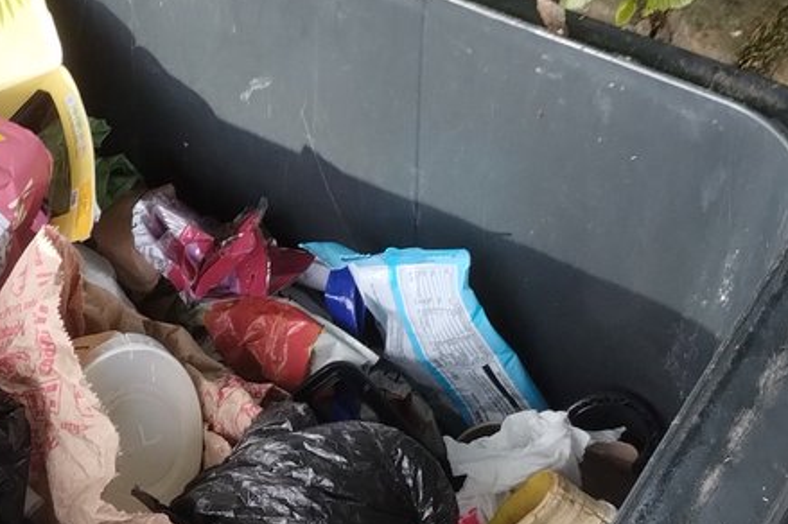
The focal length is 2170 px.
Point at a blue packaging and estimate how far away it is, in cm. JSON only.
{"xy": [437, 331], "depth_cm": 90.7}
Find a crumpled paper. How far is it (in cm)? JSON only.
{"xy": [85, 456], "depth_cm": 87.3}
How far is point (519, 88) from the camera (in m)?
0.826
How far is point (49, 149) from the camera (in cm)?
98.5
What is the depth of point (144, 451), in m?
0.915
